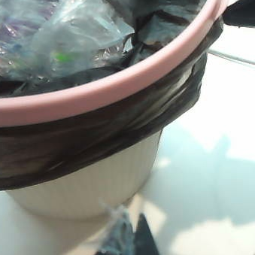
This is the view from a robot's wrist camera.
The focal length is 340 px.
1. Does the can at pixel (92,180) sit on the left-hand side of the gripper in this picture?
yes
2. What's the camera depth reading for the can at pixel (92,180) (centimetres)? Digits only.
28.5
